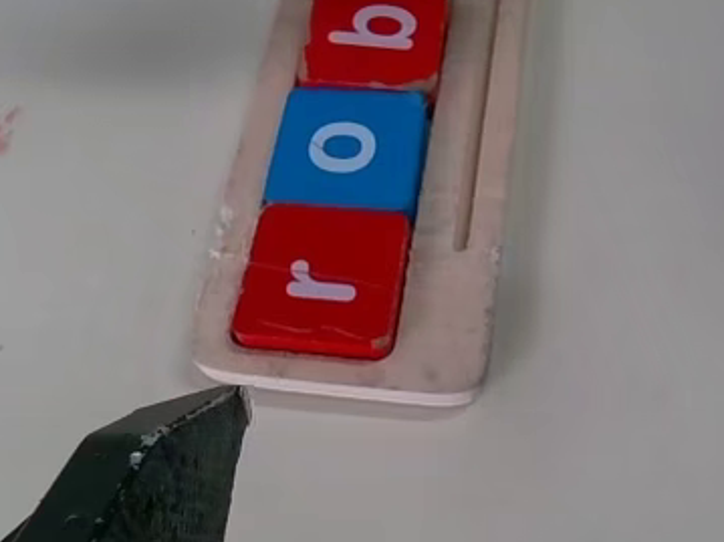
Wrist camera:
From the viewpoint of this photo, the wooden tray at (x=468, y=321) is 15.8 cm away.
The surface at (x=23, y=401) appears at a camera distance of 16.5 cm.
The distance from the camera to the surface at (x=245, y=136) is 18.8 cm.
In this photo, of the surface at (x=606, y=474) and the surface at (x=105, y=232), the one closer to the camera is the surface at (x=606, y=474).
The image puts the surface at (x=660, y=129) at a depth of 18.4 cm.
The surface at (x=680, y=353) and the wooden tray at (x=468, y=321) sit about 4.4 cm from each other.
The depth at the surface at (x=680, y=353) is 15.6 cm.
The depth of the surface at (x=95, y=514) is 6.8 cm.
